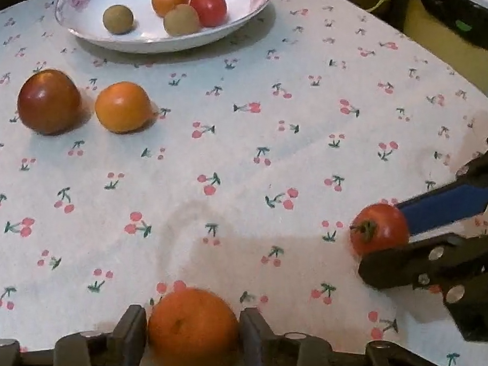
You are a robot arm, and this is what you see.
Operator: Is the orange at (123, 106) too wide to fit between gripper fingers that open to 0.07m?
Robot: no
Operator: Look at the dark red tomato at (48, 101): is the orange at (123, 106) to its left or its right in the photo?
Robot: right
